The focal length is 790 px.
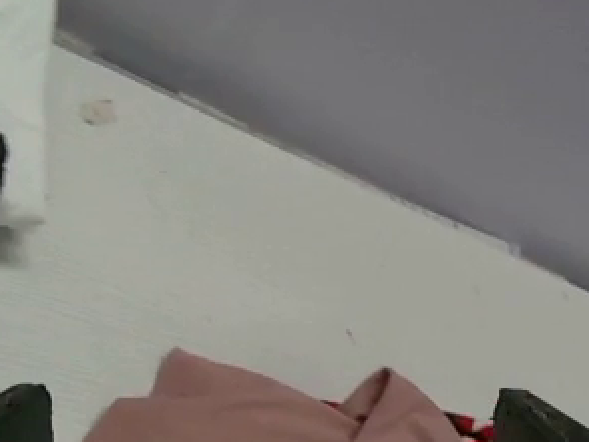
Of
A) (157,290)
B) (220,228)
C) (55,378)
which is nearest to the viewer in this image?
(55,378)

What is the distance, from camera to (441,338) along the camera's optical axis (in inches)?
27.09

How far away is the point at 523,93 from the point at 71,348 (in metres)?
0.43

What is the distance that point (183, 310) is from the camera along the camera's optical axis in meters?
0.57

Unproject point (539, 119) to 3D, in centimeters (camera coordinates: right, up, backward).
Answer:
(21.7, 8.8, -71.1)

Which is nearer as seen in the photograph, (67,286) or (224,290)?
(67,286)

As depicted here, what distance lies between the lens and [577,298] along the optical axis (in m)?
0.83

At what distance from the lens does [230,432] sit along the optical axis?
1.622 ft

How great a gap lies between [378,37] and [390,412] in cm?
31.0

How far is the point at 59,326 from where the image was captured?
51.0 centimetres

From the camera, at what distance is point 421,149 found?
2.460 feet

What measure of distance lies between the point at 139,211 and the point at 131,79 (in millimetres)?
134

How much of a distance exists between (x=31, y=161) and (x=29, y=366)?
12.8cm

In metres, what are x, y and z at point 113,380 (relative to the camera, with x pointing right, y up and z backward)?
(-0.118, -0.104, -0.507)

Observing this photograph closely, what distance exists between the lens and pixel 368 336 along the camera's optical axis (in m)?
0.65

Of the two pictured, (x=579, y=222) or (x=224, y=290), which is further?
(x=579, y=222)

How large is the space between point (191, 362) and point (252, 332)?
0.221 feet

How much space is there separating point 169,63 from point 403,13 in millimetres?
202

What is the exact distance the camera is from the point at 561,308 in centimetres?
80.6

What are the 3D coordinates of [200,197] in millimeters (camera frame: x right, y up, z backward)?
(-75, 17, -635)

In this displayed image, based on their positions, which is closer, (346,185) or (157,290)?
(157,290)

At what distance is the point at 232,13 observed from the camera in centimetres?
65.7

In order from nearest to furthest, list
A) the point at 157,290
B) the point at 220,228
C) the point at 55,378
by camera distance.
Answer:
the point at 55,378 < the point at 157,290 < the point at 220,228
